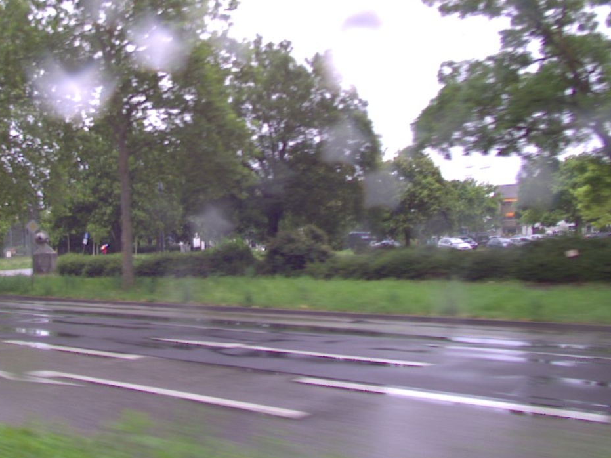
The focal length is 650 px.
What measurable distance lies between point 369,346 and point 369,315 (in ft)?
16.1

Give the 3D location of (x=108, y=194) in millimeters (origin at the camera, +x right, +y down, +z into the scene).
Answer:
(-15232, -2656, 49279)

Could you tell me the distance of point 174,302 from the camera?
732 inches

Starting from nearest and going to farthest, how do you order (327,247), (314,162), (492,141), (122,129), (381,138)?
1. (492,141)
2. (122,129)
3. (327,247)
4. (314,162)
5. (381,138)

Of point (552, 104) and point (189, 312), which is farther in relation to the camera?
point (552, 104)

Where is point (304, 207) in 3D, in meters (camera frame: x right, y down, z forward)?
(-0.10, -0.96, 30.66)

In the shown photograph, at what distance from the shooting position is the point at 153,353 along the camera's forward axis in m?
9.32

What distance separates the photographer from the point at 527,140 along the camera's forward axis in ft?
91.7

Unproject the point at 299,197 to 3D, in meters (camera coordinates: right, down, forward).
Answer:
(-0.32, -1.39, 30.23)

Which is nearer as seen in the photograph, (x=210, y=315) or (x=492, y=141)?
(x=210, y=315)

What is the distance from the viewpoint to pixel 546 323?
13.4 meters

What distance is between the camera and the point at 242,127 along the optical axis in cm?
2051

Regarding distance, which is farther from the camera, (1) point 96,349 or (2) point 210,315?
(2) point 210,315

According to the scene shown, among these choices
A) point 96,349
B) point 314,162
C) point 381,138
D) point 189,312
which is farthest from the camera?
point 381,138

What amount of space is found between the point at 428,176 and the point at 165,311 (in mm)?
45986

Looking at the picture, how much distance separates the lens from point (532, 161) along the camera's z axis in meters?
31.9

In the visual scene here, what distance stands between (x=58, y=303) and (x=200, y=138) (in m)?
7.86

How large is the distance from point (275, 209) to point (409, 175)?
32467 millimetres

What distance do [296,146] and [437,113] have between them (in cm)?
858

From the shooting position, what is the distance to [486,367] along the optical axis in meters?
8.60

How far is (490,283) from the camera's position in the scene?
1940 centimetres

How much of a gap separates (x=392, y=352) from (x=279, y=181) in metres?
20.6

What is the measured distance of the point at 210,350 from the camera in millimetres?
9921
